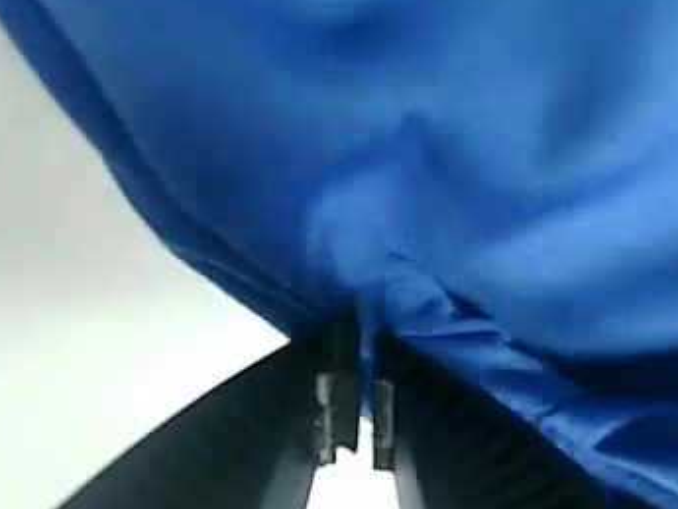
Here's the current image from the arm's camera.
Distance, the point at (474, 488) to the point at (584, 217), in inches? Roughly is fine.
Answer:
2 inches.
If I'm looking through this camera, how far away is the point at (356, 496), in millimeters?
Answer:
165 millimeters.
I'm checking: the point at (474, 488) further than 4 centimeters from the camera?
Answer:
Yes.
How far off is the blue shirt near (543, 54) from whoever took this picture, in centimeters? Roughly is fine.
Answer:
12 centimeters.
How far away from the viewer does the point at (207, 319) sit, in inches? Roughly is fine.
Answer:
6 inches.
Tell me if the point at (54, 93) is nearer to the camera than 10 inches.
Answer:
Yes.
